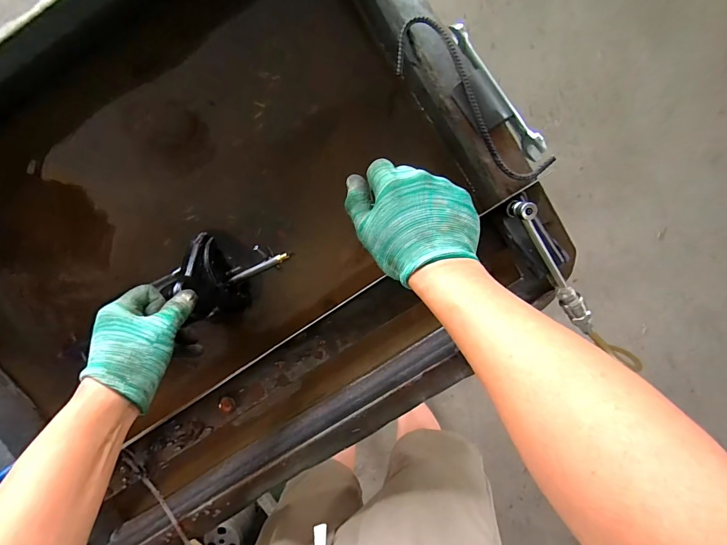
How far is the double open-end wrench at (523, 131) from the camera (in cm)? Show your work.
Edge pixels: (450, 25), (542, 155)
True size across the line of sight ≈ 17.5 cm
Size in pixels = √((542 − 450)² + (155 − 25)²) = 159 px
Focal length ≈ 360 px
Distance = focal length × true size / size in pixels = 360 × 17.5 / 159 = 39.6 cm
